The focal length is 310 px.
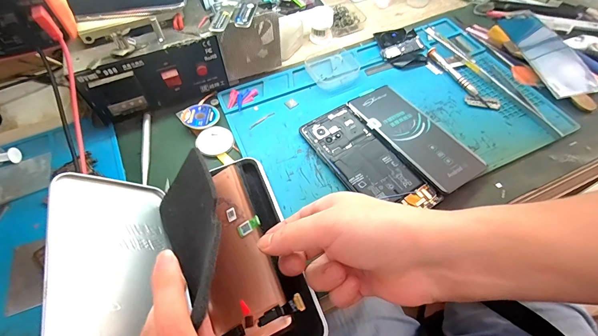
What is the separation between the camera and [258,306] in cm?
24.8

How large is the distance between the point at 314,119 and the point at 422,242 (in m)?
0.235

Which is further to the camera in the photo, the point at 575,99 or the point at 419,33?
the point at 419,33

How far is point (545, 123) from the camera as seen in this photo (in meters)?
0.356

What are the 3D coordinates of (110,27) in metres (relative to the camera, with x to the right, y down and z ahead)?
(-0.208, -0.156, 0.339)

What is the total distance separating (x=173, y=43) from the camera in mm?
342

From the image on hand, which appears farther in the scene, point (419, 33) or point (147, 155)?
point (419, 33)

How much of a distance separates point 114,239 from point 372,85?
34.1 centimetres

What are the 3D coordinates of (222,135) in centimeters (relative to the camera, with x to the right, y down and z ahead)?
(-9.3, -3.9, 37.3)

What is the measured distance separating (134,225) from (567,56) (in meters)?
0.572

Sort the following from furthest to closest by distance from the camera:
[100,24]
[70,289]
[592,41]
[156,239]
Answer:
[592,41] → [100,24] → [156,239] → [70,289]

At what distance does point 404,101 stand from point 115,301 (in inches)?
14.47

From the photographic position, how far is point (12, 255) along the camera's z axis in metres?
0.303

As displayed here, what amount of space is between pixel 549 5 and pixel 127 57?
611mm

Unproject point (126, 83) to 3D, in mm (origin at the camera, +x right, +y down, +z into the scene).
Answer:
(-195, -96, 347)

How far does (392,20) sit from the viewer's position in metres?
0.496

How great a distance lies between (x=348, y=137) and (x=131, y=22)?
11.02 inches

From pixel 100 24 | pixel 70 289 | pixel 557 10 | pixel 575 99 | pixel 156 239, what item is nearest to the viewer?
pixel 70 289

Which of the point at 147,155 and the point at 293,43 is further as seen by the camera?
the point at 293,43

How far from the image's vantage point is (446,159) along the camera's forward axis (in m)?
0.333

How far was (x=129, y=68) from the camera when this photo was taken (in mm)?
338

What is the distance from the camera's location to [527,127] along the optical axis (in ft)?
1.189

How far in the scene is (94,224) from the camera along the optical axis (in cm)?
25.6
